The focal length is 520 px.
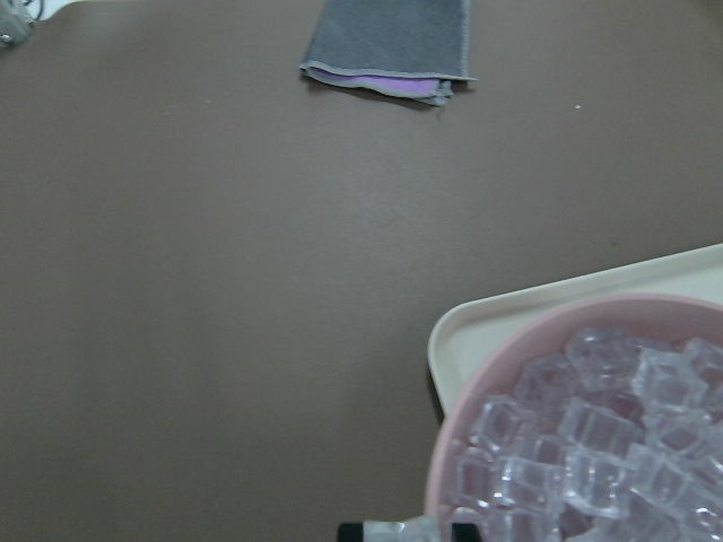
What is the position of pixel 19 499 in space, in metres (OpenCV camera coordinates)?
(-0.190, 0.128, 0.288)

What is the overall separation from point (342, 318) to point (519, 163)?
0.575ft

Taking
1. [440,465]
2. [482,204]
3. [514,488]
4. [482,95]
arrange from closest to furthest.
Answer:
[440,465] → [514,488] → [482,204] → [482,95]

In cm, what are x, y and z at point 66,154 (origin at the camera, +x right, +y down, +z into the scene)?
(-22.4, -8.7, 39.4)

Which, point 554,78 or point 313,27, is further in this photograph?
point 313,27

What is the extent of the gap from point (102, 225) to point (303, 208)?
5.55 inches

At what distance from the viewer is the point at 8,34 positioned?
443 mm

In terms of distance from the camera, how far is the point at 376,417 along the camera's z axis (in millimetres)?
303

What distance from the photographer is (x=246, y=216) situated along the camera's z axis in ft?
1.20

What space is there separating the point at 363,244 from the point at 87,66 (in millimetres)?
288

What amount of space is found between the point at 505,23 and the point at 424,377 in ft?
1.05

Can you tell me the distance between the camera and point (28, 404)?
0.31 meters

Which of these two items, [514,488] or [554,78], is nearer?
[514,488]

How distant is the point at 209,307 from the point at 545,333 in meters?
0.21

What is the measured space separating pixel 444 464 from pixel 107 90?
391mm

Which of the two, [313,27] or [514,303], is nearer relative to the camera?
[514,303]

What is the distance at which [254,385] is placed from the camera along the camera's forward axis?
1.028ft

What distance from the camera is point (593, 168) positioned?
0.38 metres

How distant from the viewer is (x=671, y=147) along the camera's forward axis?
1.268 feet

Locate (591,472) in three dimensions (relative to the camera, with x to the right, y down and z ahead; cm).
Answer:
(9.8, 8.8, 22.4)

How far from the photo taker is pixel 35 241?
36.1cm

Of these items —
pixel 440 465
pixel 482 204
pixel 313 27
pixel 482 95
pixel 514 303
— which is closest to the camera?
pixel 440 465

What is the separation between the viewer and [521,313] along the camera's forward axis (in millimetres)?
326
